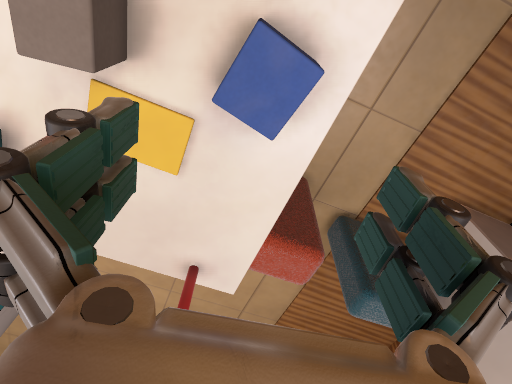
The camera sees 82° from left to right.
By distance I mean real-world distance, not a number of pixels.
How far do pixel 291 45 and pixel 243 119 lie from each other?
86mm

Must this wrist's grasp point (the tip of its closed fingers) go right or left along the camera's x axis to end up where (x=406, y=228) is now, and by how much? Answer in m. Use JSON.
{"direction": "right", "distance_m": 0.063}

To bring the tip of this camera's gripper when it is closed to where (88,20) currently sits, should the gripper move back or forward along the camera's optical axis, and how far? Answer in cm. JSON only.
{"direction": "forward", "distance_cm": 10.6}

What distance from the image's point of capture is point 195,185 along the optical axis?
43.6 cm

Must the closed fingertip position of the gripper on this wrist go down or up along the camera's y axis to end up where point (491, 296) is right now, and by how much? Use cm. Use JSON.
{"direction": "down", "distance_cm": 3.4}

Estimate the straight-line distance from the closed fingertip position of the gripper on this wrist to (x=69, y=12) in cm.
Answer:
24.0

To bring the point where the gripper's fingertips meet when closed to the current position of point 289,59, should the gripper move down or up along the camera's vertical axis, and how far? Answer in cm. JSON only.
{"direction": "up", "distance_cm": 12.0}

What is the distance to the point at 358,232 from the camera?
162 millimetres

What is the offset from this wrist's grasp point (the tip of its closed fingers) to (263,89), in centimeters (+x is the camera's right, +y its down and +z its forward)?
(0.6, -9.7, 15.2)

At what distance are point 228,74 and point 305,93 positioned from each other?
0.080 m

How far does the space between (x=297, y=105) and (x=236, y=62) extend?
7.5cm

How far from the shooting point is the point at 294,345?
0.054 meters

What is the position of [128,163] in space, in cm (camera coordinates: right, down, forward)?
(-5.9, -1.3, 13.8)

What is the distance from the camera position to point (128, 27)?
328 mm

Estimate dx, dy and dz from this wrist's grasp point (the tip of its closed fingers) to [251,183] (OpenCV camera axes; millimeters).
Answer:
(-9, -5, 283)

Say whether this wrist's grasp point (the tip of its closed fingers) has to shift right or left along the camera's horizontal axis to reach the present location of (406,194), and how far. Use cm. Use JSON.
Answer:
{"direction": "right", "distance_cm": 6.3}

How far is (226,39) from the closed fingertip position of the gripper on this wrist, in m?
0.248

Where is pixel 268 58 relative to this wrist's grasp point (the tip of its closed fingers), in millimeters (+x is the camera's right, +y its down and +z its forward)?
(10, -121, 137)

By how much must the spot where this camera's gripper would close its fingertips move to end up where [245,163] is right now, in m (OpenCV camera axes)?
(-0.017, -0.033, 0.265)

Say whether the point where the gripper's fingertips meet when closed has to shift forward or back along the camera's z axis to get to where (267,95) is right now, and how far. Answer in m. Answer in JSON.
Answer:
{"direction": "forward", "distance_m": 0.156}
